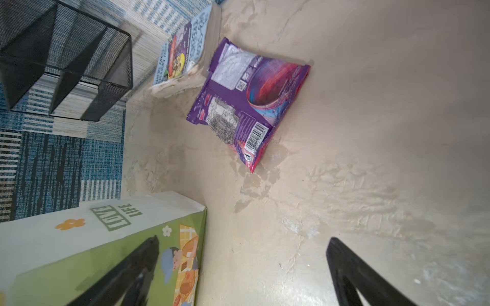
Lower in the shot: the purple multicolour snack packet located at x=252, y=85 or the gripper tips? the gripper tips
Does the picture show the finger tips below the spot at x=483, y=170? yes
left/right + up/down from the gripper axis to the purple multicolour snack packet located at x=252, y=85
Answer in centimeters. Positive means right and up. 1.6, 5.9
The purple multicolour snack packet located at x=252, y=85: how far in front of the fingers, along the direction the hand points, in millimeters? 167
